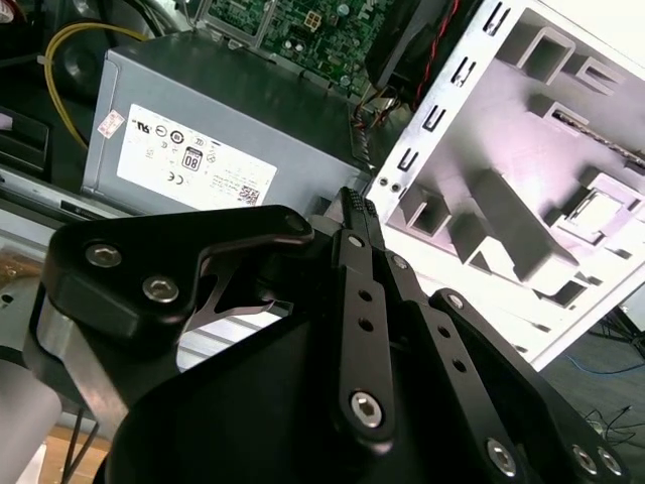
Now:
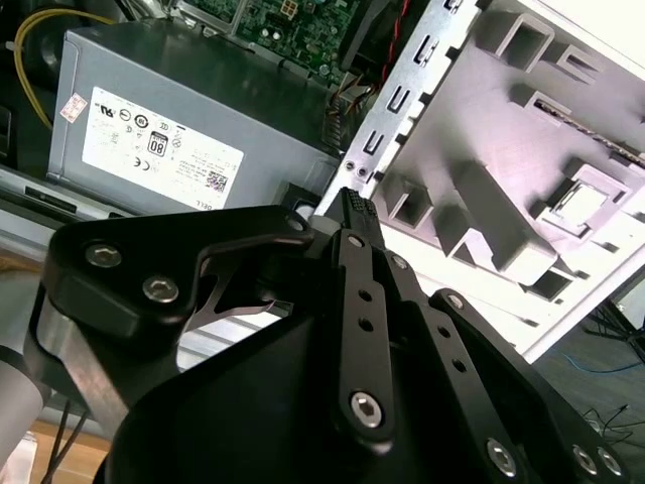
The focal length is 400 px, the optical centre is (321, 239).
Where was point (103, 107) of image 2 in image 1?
[140, 123]
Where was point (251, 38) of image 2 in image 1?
[273, 50]
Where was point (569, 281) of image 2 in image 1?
[584, 288]
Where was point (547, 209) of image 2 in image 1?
[562, 217]
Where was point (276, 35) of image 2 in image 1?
[299, 47]
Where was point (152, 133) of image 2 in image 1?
[187, 149]
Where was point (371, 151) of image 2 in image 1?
[405, 168]
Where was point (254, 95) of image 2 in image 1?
[284, 109]
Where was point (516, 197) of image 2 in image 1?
[532, 205]
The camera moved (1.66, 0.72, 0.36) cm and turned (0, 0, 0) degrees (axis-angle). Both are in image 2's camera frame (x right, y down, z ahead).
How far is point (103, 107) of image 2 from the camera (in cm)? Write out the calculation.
Same point in image 1: (140, 123)
Lens distortion: small
With the camera's turn undone = (140, 123) rotated by (0, 0, 0) degrees = (140, 123)
Parallax in x = 140 - 103 = 37 px
Pixels from centre = 140 - 321 = -181 px
Depth = (focal length * move right - pixels from centre * move ahead) / parallax = (400 * 1.66 - (-181) * 0.36) / 37 = (664 - (-65.16)) / 37 = 729.16 / 37 = 19.7 cm
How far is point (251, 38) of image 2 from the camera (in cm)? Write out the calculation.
Same point in image 1: (273, 50)
Lens distortion: small
With the camera's turn undone = (273, 50) rotated by (0, 0, 0) degrees = (273, 50)
Parallax in x = 273 - 251 = 22 px
Pixels from centre = 273 - 321 = -48 px
Depth = (focal length * move right - pixels from centre * move ahead) / parallax = (400 * 1.66 - (-48) * 0.36) / 22 = (664 - (-17.28)) / 22 = 681.28 / 22 = 31.0 cm
